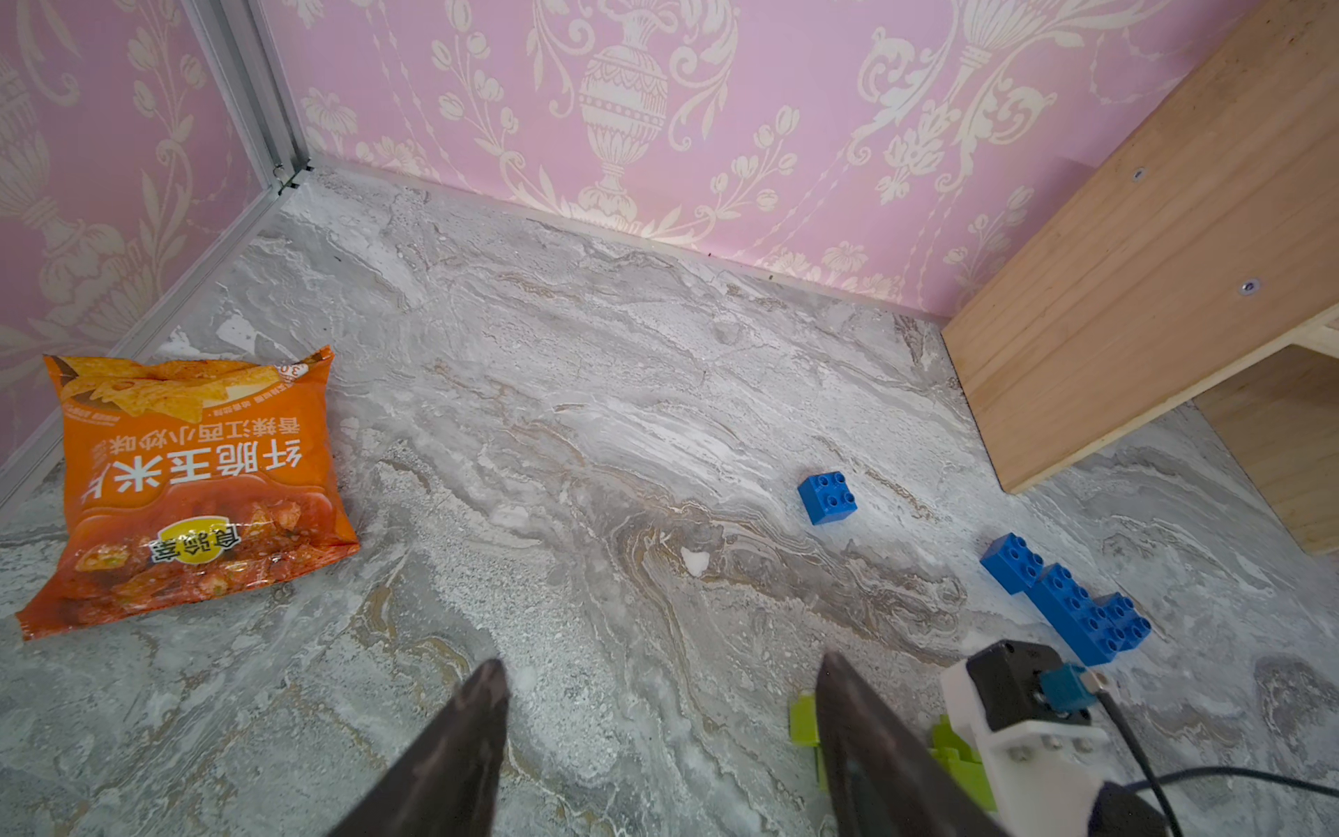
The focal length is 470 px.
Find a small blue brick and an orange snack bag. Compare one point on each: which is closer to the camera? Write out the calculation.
Small blue brick: at (1011, 562), depth ≈ 37.6 cm
Orange snack bag: at (202, 498), depth ≈ 23.6 cm
Compare the depths: 23.6 < 37.6
Answer: orange snack bag
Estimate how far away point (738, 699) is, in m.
0.29
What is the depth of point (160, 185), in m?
0.37
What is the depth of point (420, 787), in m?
0.06
